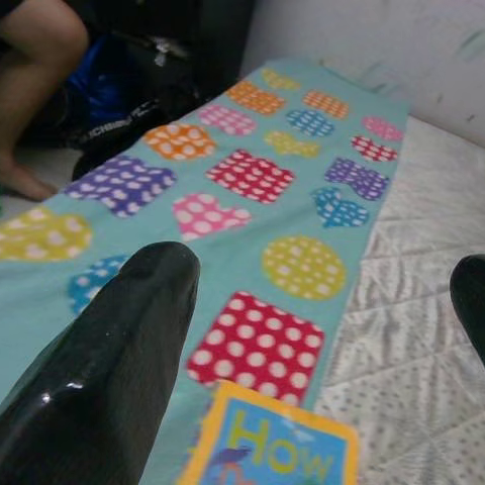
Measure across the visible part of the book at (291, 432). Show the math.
Actual size ≈ 16.9 cm
Edges: (200, 432), (355, 432)
Apparent size = 355 - 200 = 155 px
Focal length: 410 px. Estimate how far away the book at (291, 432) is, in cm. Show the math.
Depth = focal length * actual size / apparent size = 410 * 16.9 / 155 = 44.7 cm
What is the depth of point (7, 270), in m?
0.474
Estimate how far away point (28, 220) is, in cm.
53.8
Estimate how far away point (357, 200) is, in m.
0.850
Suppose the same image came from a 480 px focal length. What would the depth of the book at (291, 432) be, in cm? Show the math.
Depth = focal length * actual size / apparent size = 480 * 16.9 / 155 = 52.3 cm
